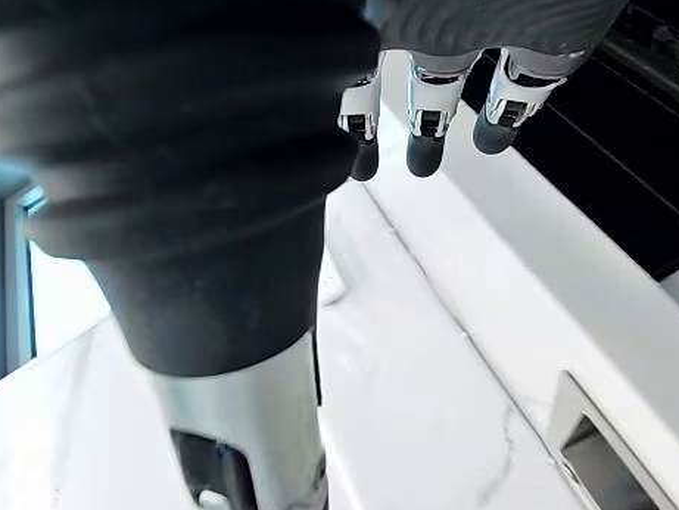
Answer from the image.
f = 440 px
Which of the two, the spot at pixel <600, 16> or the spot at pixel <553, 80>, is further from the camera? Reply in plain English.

Between the spot at pixel <600, 16> and the spot at pixel <553, 80>, the greater distance from the camera belongs to the spot at pixel <553, 80>.

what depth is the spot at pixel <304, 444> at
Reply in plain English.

The camera sees the spot at pixel <304, 444> at a depth of 0.076 metres.

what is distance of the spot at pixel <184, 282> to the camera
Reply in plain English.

Along the camera's viewing axis, the spot at pixel <184, 282> is 0.059 metres out.

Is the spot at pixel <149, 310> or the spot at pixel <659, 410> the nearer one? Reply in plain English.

The nearer to the camera, of the spot at pixel <149, 310> and the spot at pixel <659, 410>, is the spot at pixel <149, 310>.

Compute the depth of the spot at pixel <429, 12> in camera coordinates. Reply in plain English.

The z-distance from the camera to the spot at pixel <429, 12> is 0.079 metres.

